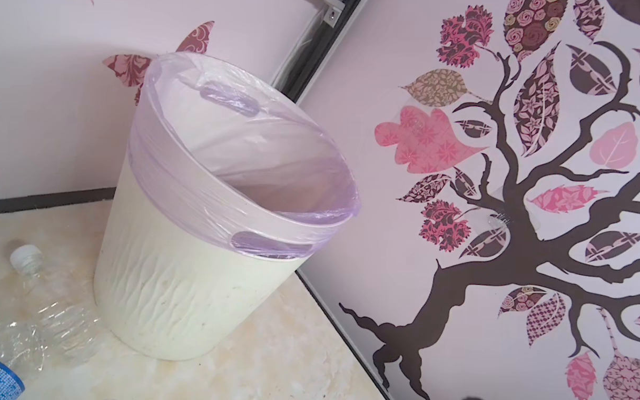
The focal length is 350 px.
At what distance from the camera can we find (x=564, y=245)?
559 mm

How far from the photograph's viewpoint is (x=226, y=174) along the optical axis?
0.541 m

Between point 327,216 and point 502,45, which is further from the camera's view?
point 502,45

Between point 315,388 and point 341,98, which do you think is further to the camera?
point 341,98

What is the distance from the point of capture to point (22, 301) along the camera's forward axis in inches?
15.26

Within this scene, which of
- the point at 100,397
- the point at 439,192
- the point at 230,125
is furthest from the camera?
the point at 439,192

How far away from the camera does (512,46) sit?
22.48 inches

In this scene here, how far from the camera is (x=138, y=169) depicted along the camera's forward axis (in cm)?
31.8

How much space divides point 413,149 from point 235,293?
1.396ft

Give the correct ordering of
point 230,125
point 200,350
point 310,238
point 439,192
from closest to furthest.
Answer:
point 310,238
point 200,350
point 230,125
point 439,192

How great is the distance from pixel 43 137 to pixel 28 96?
0.216 feet

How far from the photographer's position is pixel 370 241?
0.722 m

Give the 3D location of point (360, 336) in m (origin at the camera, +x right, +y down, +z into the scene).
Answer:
(0.083, 0.276, 0.760)

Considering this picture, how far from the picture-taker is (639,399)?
0.532 metres

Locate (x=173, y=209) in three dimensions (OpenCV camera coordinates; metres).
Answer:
(-0.133, 0.008, 0.306)

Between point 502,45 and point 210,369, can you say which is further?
point 502,45

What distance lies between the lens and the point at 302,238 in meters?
0.331

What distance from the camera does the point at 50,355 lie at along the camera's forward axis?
0.371 metres

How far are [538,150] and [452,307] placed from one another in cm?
27.8

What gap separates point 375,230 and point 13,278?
1.910 ft

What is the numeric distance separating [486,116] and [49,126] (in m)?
0.659

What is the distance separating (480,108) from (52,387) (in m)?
0.685

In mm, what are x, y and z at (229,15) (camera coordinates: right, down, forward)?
(-146, -272, 563)
